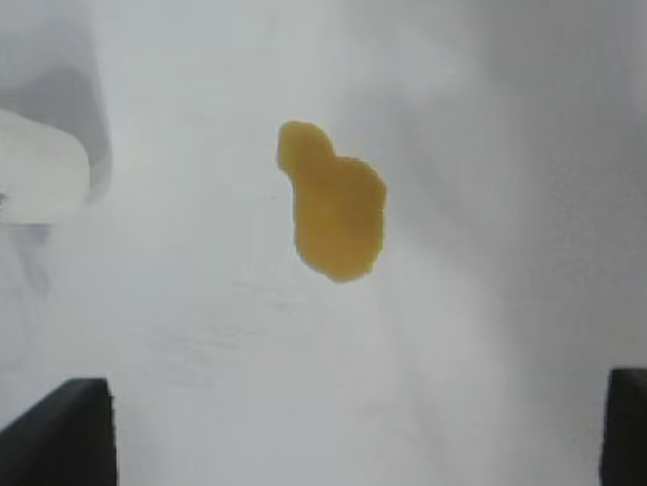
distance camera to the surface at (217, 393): 43.6cm.
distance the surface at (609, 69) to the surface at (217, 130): 20.0cm.
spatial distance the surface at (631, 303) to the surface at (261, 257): 17.8cm.
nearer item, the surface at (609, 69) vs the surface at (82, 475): The surface at (82, 475).
